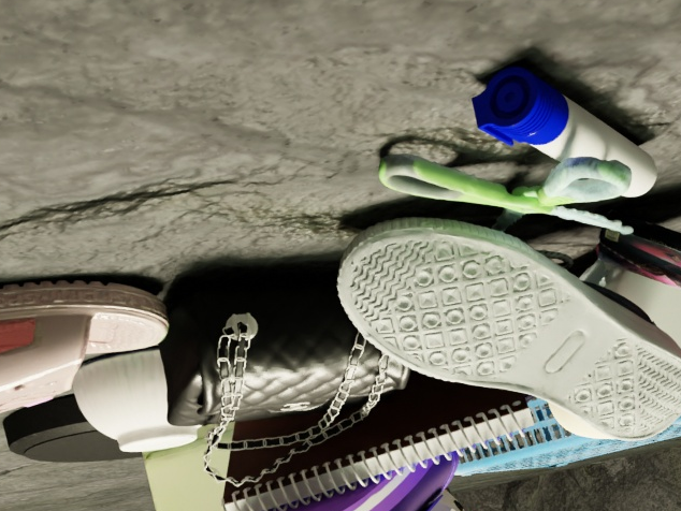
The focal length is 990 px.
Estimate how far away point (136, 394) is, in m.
0.72
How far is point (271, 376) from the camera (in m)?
0.55
